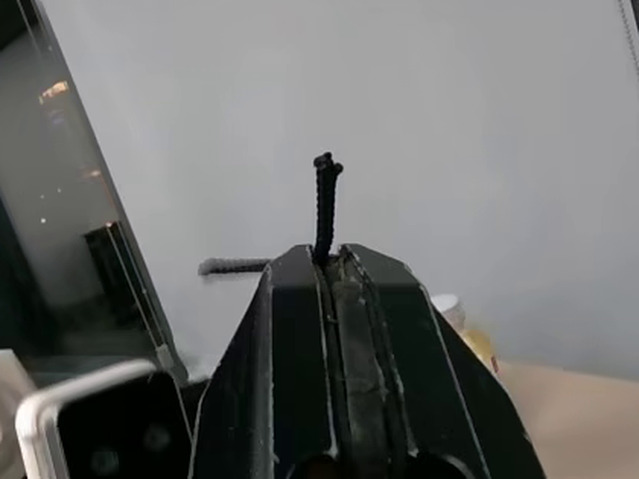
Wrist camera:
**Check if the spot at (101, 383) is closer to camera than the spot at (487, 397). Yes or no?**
no

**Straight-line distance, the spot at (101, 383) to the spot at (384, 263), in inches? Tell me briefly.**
Somewhere around 4.8 inches.

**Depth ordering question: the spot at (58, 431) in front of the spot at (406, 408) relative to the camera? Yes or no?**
no

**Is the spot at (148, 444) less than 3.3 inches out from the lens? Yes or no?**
no

